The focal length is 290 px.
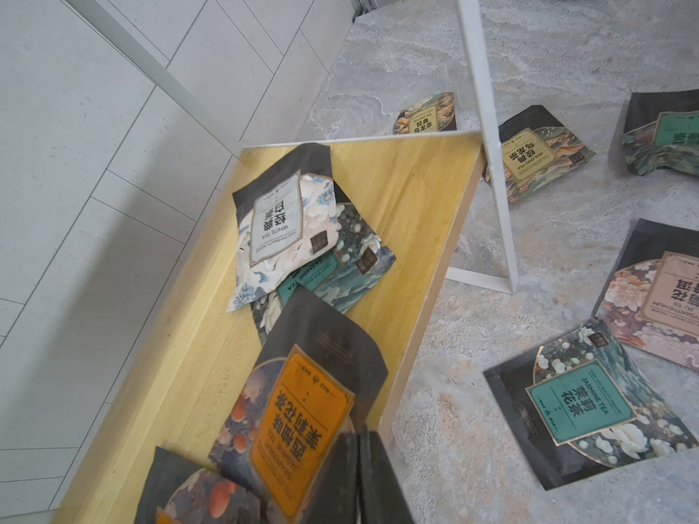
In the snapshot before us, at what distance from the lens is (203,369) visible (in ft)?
0.539

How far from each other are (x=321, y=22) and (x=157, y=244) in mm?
453

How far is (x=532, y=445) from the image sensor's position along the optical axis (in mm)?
197

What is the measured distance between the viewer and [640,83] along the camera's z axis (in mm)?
256

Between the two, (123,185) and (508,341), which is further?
(123,185)

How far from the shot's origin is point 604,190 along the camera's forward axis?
238mm

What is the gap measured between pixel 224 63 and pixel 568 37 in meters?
0.441

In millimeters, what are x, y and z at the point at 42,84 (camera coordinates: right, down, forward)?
(-326, -177, 333)

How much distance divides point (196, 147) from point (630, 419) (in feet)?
1.790

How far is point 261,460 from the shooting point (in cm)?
11.7

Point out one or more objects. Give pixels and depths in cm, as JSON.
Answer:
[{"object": "table", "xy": [587, 55], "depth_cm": 29.3}, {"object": "orange-label tea bag", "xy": [303, 422], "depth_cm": 11.2}]

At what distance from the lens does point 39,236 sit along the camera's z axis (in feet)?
1.154

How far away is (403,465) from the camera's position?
0.235 meters

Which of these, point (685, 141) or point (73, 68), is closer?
point (685, 141)

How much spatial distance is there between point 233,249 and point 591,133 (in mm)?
318

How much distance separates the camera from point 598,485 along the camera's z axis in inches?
6.82

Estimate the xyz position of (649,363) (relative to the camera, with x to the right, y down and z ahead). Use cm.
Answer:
(19.9, 6.3, 18.3)
